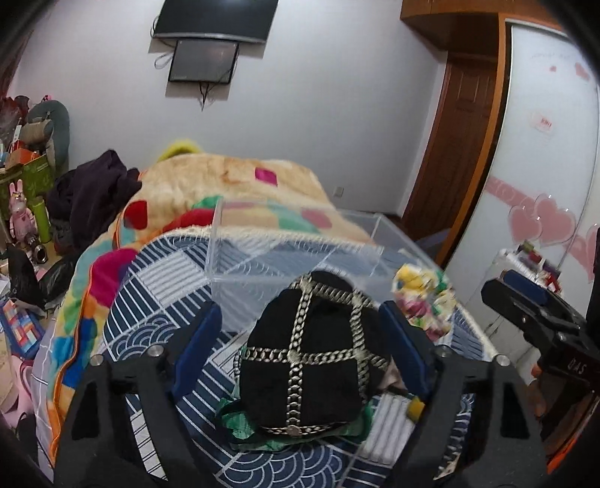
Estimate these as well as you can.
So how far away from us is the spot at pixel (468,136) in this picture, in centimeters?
About 146.6 cm.
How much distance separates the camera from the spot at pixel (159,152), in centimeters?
About 122.0 cm.
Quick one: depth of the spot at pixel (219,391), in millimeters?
Maybe 148 mm.
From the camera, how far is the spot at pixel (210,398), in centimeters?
Looks like 14.0 cm.
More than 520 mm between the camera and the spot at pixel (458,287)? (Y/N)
Y
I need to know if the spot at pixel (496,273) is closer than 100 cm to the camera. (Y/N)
Y
